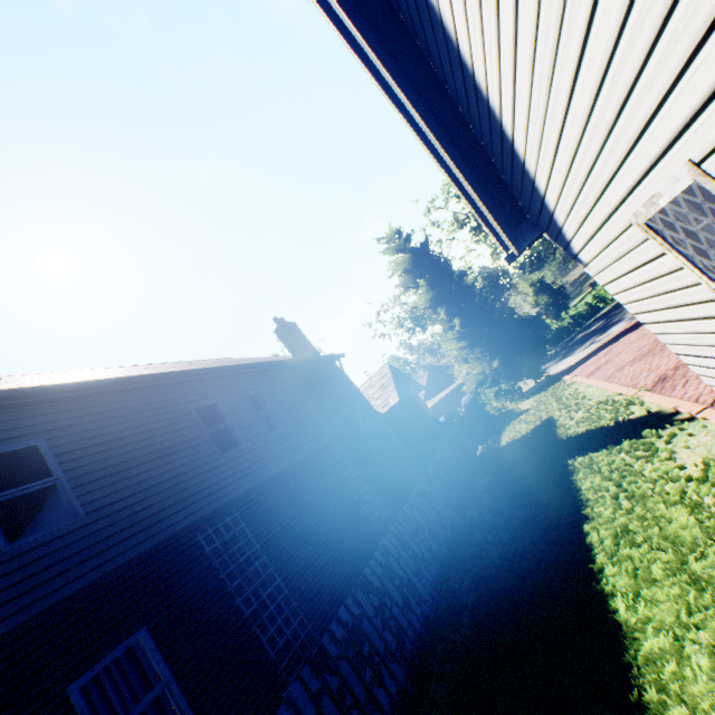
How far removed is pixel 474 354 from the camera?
2533 centimetres

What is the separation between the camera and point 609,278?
165 inches

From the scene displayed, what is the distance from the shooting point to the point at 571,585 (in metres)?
3.57

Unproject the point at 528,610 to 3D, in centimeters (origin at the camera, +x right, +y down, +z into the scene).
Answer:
(178, 263, 372)

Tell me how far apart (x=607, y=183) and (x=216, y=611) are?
7.95 metres

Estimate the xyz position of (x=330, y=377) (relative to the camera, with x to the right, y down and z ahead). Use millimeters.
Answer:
(-1102, 787, 14391)

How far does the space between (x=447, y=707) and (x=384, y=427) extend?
11.2 m

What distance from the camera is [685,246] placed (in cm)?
266

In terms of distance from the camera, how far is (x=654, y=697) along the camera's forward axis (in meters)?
2.23

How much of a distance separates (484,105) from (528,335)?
19791mm

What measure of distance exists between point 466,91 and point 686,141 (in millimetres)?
2240

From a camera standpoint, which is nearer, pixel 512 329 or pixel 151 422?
pixel 151 422

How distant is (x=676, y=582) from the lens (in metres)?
2.76

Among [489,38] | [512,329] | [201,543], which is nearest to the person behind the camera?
[489,38]

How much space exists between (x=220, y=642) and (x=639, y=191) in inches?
314

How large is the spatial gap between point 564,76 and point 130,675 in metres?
8.37

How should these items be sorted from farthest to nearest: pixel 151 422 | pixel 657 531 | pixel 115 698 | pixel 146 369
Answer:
pixel 146 369 > pixel 151 422 > pixel 115 698 > pixel 657 531

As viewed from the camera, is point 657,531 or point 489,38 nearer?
point 489,38

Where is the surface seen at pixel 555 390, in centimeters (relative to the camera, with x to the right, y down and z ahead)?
(817, 136, 1473)

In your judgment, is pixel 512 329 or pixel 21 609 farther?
pixel 512 329

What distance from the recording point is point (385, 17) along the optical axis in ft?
10.8

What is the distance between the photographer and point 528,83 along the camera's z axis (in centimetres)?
250

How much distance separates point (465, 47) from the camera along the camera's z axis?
281 centimetres
